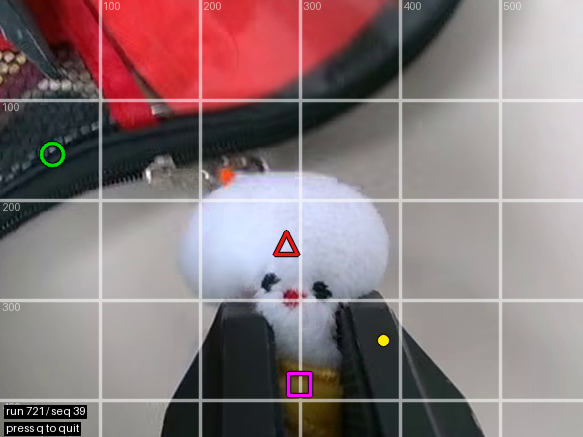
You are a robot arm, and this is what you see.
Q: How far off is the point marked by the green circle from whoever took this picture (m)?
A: 0.162 m.
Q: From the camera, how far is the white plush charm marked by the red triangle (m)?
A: 0.087 m.
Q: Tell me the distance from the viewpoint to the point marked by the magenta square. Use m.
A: 0.075 m.
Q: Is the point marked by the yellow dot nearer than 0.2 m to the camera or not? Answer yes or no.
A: Yes.
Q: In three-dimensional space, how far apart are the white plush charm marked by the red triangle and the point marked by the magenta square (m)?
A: 0.023 m.
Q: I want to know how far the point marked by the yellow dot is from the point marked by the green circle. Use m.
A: 0.130 m.
